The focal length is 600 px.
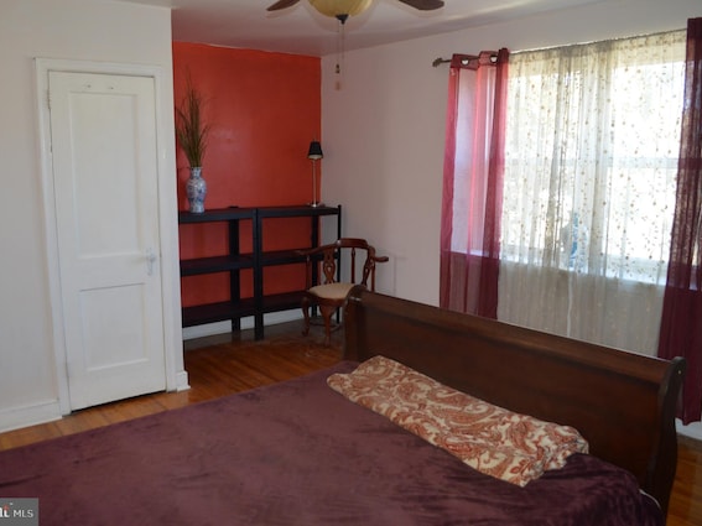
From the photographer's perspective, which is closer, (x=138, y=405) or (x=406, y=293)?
(x=138, y=405)

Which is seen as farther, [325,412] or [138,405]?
[138,405]

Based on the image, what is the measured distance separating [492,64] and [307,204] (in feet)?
7.21

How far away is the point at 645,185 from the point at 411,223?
191 cm

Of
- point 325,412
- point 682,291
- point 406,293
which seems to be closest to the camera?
point 325,412

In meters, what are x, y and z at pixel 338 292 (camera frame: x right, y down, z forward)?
(-0.10, 0.24, 4.81)

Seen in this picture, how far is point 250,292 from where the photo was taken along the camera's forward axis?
17.7 ft

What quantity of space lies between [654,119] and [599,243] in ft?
2.41

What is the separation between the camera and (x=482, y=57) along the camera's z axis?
13.2ft

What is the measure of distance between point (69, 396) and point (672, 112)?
3.77 meters

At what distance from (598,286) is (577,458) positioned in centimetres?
177

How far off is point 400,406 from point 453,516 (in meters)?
0.69

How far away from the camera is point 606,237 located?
11.5 feet

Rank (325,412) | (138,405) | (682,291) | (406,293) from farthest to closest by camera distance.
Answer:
(406,293)
(138,405)
(682,291)
(325,412)

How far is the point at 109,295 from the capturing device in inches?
145

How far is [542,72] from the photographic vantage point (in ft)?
12.3

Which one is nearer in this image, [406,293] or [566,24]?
[566,24]

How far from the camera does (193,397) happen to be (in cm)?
389

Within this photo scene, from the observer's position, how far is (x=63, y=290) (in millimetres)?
3510

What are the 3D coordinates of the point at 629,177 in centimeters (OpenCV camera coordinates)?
(156, -48, 337)

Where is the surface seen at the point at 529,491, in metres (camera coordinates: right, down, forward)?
(0.54, 0.69, 1.82)

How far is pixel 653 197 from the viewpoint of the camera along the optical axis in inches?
129

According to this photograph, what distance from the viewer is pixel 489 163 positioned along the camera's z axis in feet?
13.2
